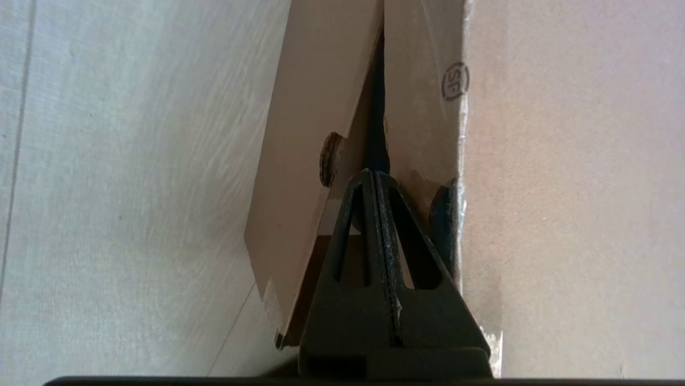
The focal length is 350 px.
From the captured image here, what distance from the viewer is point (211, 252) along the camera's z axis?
13.08 inches

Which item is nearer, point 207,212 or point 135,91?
point 135,91

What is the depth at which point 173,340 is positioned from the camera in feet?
1.232

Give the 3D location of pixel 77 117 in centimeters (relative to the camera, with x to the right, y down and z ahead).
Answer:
(-17.8, -5.3, 23.2)

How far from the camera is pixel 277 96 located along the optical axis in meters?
0.263

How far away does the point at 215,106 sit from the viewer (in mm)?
263

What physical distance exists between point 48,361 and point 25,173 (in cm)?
20.4

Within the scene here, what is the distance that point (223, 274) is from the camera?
35.3 cm

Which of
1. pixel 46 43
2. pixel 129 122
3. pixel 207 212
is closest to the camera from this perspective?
pixel 46 43

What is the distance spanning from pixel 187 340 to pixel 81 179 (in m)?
0.215

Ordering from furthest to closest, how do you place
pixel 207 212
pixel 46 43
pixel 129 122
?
pixel 207 212 > pixel 129 122 > pixel 46 43

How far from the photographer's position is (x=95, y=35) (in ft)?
0.695

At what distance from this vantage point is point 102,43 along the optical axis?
21.6 centimetres

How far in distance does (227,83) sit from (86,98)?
0.297 ft

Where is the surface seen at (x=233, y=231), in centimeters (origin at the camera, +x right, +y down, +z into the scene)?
(-10.3, 3.3, 32.9)

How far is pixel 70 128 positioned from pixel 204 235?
13.1cm

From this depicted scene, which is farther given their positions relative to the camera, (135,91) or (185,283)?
(185,283)

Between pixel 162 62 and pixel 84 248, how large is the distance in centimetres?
16.8

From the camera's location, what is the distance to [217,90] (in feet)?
0.845

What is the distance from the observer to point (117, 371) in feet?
1.193

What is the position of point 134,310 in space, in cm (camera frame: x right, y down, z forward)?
(-20.2, 11.1, 33.6)

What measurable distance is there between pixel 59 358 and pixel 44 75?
274 millimetres
